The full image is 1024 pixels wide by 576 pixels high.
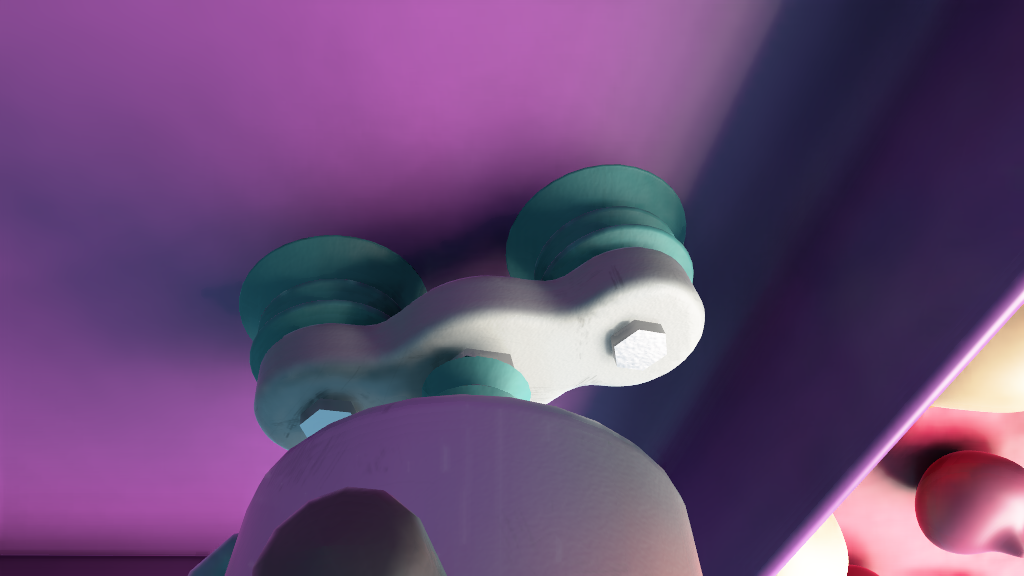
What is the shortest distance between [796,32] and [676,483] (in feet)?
0.318

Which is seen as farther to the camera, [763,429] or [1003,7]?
[763,429]

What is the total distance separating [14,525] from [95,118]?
0.334 ft

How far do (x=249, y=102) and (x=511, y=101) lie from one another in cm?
3.8

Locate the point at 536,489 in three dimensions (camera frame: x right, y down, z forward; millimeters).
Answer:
(2, 17, 61)

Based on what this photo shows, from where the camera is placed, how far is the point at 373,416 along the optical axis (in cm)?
6.8

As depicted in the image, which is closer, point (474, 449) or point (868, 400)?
point (474, 449)

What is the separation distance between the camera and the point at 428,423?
0.216 feet

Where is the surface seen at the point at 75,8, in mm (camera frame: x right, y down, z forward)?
(-55, -35, 89)

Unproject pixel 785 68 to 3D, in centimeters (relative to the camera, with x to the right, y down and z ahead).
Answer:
(4.3, -3.4, 10.9)

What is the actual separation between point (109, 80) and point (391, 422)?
0.215 ft

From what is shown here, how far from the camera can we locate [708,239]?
129 mm

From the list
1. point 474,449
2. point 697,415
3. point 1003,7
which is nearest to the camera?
point 474,449

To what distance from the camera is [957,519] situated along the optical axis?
0.206 meters

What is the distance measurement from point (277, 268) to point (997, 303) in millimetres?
105

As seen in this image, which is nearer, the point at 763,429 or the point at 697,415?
the point at 763,429

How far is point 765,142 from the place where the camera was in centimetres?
11.7

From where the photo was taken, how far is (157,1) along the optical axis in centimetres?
9.0

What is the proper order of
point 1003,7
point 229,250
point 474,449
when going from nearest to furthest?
point 474,449 < point 1003,7 < point 229,250

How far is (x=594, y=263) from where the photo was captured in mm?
105

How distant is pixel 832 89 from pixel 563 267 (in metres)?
0.052

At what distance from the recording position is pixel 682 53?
0.345 ft

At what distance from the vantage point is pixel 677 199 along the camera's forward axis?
0.121 m
